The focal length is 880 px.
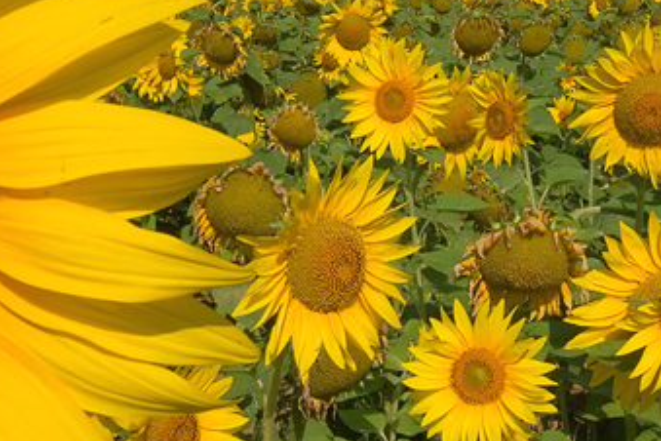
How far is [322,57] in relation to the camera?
7689 millimetres

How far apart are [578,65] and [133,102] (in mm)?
4019

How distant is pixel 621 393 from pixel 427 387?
59 centimetres

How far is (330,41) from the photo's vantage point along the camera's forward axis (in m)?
7.09

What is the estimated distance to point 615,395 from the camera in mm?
2645

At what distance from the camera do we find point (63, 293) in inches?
38.3

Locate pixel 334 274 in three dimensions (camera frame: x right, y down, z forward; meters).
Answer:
(0.02, 0.15, 2.49)

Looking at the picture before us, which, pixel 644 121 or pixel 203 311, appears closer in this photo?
pixel 203 311

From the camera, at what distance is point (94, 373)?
3.10 ft

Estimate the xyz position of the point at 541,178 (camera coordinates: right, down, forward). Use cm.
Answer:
(124, -25, 507)

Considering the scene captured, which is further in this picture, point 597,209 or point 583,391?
point 583,391

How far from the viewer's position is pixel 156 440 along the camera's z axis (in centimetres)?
289

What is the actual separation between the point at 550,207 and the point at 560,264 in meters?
0.76

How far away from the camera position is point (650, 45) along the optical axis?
3.40 meters

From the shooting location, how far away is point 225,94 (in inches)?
297

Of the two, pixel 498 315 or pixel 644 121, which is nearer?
pixel 498 315

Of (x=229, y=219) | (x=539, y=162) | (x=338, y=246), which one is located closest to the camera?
(x=338, y=246)

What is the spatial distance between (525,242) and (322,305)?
2.69 feet

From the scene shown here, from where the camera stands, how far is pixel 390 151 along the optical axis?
14.5 feet

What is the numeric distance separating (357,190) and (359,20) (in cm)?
463

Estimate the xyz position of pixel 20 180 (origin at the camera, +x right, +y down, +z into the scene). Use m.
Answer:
(-0.32, -0.04, 0.96)

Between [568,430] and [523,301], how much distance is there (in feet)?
2.73

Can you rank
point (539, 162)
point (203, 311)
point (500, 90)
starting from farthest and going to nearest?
point (539, 162), point (500, 90), point (203, 311)
